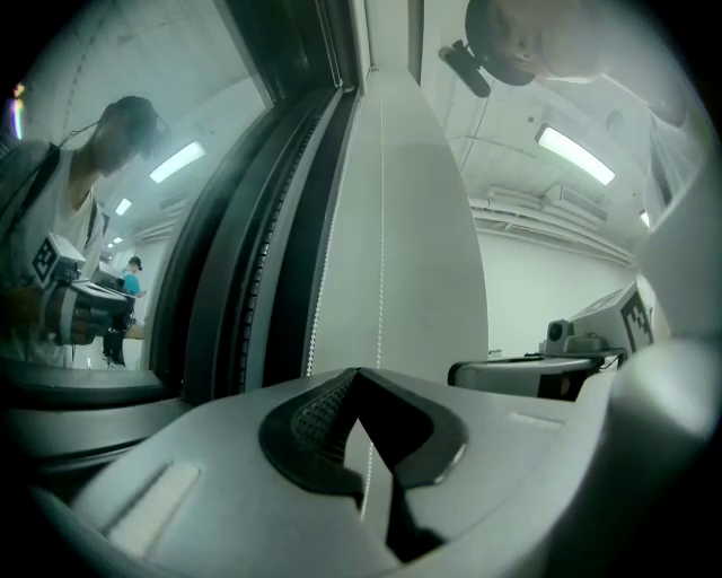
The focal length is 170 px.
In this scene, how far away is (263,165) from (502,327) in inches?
97.82

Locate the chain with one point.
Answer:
(381, 225)

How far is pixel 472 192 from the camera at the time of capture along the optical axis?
173.9cm

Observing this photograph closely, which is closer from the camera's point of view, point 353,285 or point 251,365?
point 251,365

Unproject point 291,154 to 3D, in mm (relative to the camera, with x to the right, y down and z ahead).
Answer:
(-100, -196, 203)

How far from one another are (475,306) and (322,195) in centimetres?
26.4

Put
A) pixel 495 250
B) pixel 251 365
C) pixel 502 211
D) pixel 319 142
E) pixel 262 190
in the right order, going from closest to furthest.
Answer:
pixel 251 365 < pixel 262 190 < pixel 319 142 < pixel 502 211 < pixel 495 250

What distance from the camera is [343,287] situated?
22.8cm

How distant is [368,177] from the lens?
0.918 feet

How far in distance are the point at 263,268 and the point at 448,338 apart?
22.9cm

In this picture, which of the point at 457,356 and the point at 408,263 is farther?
the point at 408,263

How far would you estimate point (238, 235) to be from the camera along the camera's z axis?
0.545 ft

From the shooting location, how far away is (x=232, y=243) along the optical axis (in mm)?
164

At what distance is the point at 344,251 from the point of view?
0.243 meters

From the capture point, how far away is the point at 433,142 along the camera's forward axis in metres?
0.293

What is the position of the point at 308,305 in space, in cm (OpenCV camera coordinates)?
(-5.9, 2.1, 19.0)

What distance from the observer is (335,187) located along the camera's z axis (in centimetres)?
25.5

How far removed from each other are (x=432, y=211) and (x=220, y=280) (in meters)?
0.301
